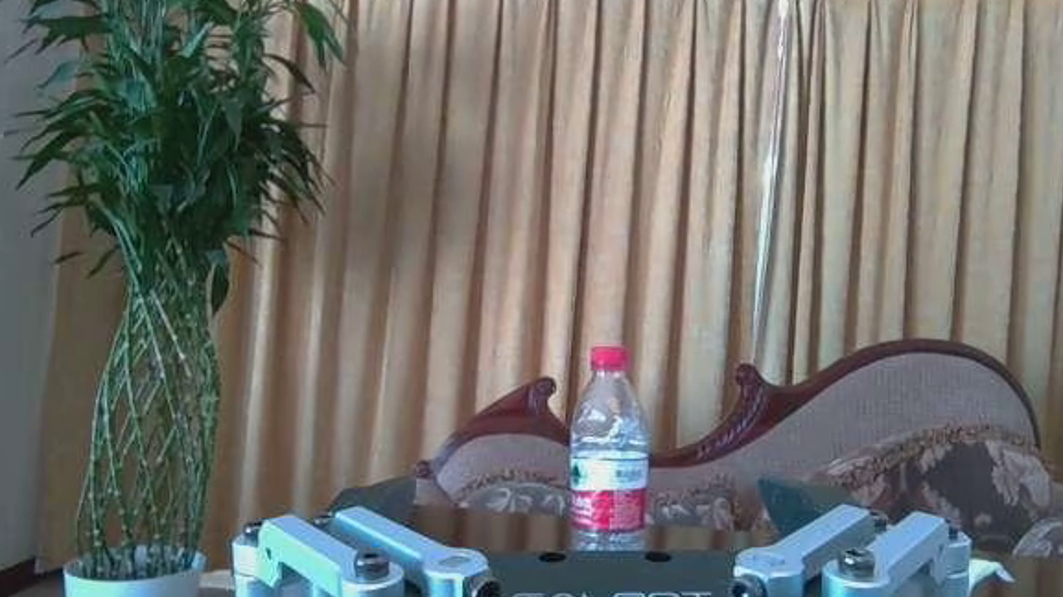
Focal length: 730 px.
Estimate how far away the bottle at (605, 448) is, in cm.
60.1
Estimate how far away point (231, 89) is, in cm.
191.1
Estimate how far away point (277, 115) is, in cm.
259.6
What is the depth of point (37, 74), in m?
2.38
